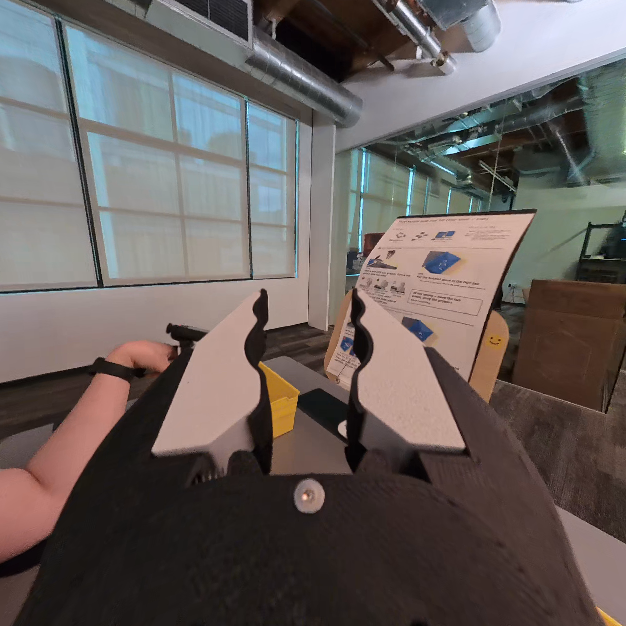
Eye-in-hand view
### What distance separates point column 253, row 189 from the camera (metres)?
3.25 m

### What distance separates the printed instruction sheet located at column 450, row 271 from the camera (metres)?
0.49 m

### What distance separates point column 362, row 56 from the camera (metres)?
2.98 m

### What distance separates point column 384, row 146 from the camera (metres)?
4.31 m

### What distance separates point column 40, row 137 from the camera (metres)?
2.04 m

### What distance separates point column 184, row 456 from the camera (metres)?
0.06 m

### I'd like the distance from the camera to point column 131, row 211. [metres]
2.50 m

### Looking at this photo, what's the depth of point column 21, row 411 (metres)?
1.82 m

